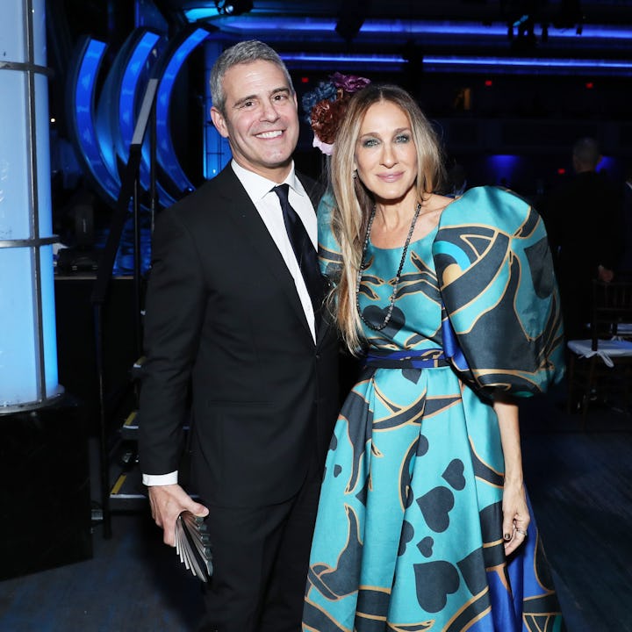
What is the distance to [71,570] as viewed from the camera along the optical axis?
9.73 feet

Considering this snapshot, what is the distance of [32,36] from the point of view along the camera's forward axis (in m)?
2.72

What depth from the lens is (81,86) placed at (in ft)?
23.6

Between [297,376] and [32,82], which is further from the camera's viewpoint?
[32,82]

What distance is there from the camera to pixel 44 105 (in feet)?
9.20

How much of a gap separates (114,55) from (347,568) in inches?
294

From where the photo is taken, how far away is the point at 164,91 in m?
9.27

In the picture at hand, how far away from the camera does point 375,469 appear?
67.6 inches

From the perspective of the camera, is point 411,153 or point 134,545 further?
point 134,545

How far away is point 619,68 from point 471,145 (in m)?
2.63

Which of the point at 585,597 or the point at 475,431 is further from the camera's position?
the point at 585,597

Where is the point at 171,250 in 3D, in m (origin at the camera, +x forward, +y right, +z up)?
(1.71, -0.31, 0.14)

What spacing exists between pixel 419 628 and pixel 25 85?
7.06ft

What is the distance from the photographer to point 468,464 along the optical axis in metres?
1.65

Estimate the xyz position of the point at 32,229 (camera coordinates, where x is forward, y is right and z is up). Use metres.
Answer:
(2.79, -1.00, 0.31)

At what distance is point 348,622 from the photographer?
175cm

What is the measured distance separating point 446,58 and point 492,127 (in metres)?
1.31

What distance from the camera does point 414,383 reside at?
1700 millimetres

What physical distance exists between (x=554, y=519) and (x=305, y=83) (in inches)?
395

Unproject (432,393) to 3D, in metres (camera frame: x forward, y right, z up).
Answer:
(1.69, 0.25, -0.17)

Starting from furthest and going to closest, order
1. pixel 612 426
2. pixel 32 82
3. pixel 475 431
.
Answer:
pixel 612 426
pixel 32 82
pixel 475 431

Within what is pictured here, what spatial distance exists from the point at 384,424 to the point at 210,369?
1.35ft

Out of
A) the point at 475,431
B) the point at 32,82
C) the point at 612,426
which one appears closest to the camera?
the point at 475,431
